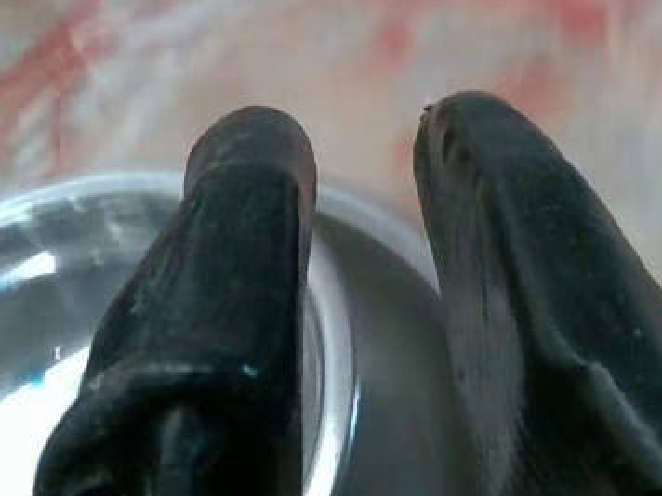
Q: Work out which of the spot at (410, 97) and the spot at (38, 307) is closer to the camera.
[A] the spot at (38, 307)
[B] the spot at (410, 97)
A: A
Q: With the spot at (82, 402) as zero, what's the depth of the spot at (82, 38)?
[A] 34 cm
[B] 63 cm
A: A
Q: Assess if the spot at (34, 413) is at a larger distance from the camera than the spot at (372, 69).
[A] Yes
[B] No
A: B
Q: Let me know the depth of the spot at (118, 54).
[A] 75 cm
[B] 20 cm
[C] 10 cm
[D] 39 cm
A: D
